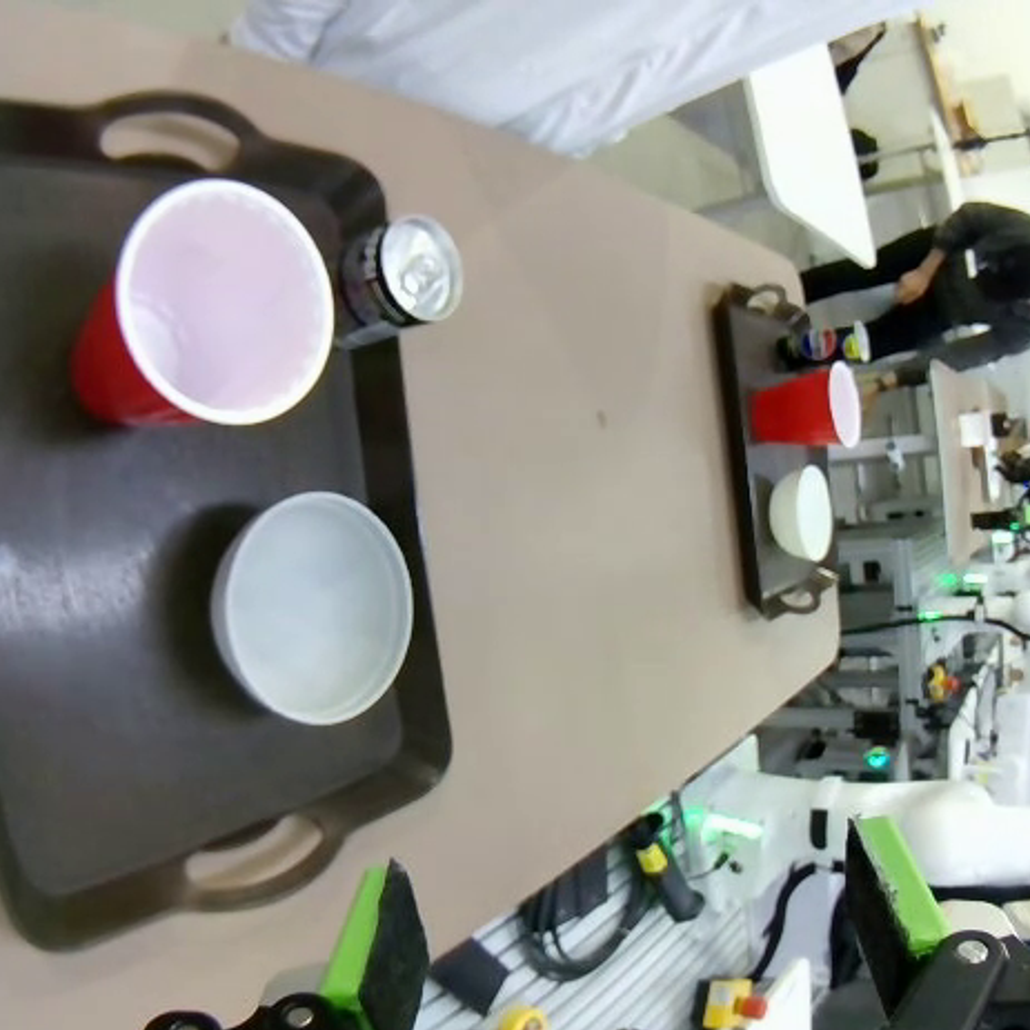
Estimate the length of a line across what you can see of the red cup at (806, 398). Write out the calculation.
Actual size: about 8.1 cm
Edge pixels: (806, 374), (806, 443)
Apparent size = 443 - 374 = 69 px
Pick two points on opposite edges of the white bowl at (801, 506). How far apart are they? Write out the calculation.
Actual size: about 10.2 cm
Edge pixels: (801, 470), (801, 557)
Apparent size = 557 - 470 = 87 px
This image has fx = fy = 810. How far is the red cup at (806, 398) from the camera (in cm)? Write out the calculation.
Depth = focal length * actual size / apparent size = 810 * 8.1 / 69 = 95.1 cm
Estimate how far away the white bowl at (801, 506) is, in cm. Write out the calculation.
Depth = focal length * actual size / apparent size = 810 * 10.2 / 87 = 95.0 cm
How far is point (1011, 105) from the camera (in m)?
3.874
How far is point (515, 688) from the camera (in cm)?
57.5
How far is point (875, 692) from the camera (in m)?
2.596
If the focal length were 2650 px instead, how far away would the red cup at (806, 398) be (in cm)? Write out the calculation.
Depth = focal length * actual size / apparent size = 2650 * 8.1 / 69 = 311.1 cm
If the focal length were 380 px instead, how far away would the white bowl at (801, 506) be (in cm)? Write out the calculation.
Depth = focal length * actual size / apparent size = 380 * 10.2 / 87 = 44.6 cm
